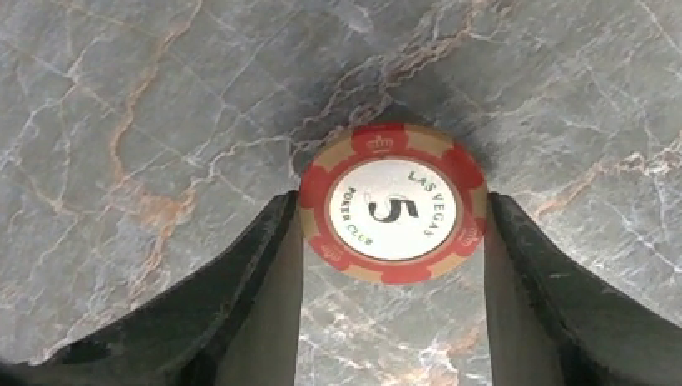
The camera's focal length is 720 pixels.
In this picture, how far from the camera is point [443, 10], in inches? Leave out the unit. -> 5.2
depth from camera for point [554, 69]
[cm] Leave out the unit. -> 13.6
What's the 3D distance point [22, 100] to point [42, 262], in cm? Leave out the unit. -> 4.5
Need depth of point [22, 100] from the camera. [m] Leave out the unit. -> 0.152
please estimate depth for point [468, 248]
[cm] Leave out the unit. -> 15.0
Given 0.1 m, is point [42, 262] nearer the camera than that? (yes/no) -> no
